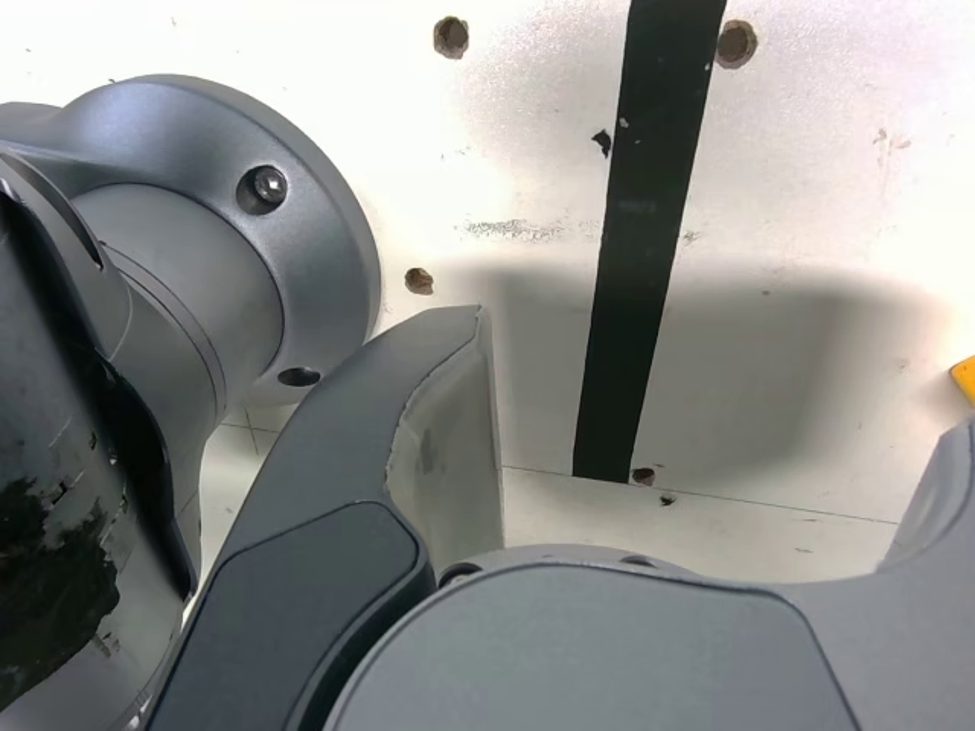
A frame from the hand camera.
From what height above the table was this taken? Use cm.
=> approx. 15.4 centimeters
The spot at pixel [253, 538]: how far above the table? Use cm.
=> approx. 11.4 centimeters
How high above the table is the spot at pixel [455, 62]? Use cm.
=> approx. 0.0 centimeters
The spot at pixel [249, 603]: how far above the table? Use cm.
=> approx. 12.2 centimeters
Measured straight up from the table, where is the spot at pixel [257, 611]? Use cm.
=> approx. 12.3 centimeters
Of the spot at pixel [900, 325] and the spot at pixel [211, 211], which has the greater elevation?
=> the spot at pixel [211, 211]
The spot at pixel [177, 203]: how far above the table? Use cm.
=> approx. 2.6 centimeters
